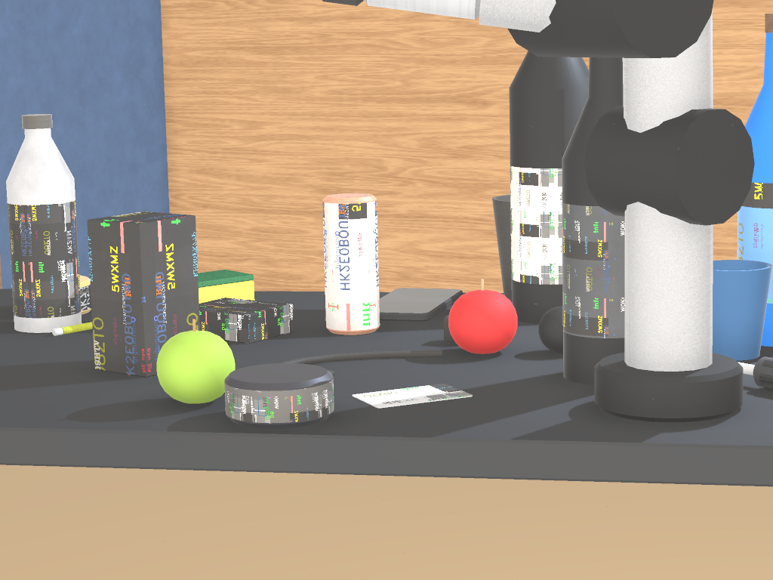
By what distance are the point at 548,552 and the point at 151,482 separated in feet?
3.04

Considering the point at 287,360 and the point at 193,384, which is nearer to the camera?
the point at 193,384

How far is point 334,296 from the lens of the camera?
5.677 ft

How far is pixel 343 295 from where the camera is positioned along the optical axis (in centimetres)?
172.5

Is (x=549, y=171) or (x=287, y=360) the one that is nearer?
(x=287, y=360)

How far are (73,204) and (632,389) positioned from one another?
687 mm

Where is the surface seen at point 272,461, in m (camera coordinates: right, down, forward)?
(-0.086, 0.129, 1.343)

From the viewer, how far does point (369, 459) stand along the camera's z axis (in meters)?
1.33

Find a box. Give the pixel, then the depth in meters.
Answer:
(246, 319), 1.698 meters

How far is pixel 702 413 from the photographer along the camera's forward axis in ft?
4.42

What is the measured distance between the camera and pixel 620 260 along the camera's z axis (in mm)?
1465

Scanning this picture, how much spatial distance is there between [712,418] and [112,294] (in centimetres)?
54.3

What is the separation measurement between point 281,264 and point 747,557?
2445mm

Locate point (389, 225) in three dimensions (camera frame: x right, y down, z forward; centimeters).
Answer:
(1.0, -18.3, 504.8)

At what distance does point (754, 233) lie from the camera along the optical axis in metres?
1.62

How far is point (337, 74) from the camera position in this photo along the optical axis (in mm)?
5060

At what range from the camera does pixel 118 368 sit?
157.6 cm

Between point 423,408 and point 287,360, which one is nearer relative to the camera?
point 423,408
